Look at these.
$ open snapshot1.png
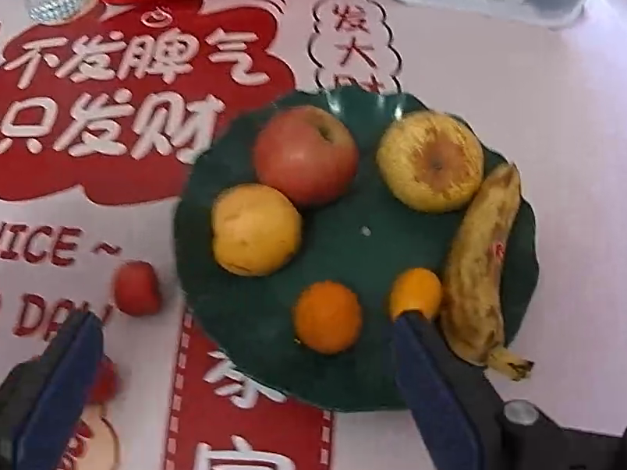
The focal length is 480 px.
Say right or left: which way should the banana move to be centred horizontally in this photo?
left
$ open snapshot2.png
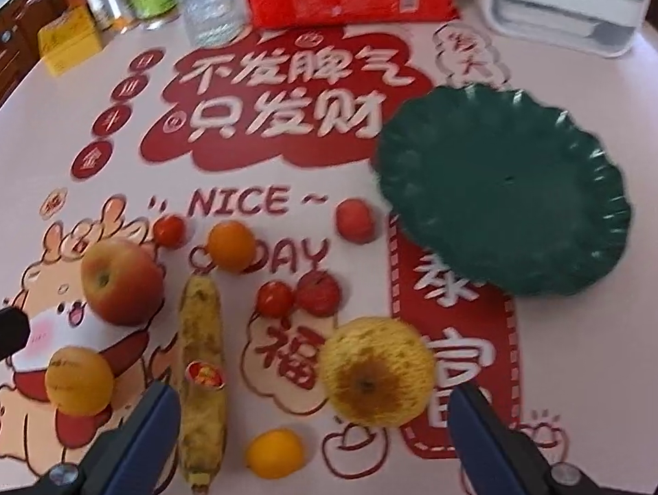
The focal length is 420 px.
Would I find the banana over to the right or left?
left
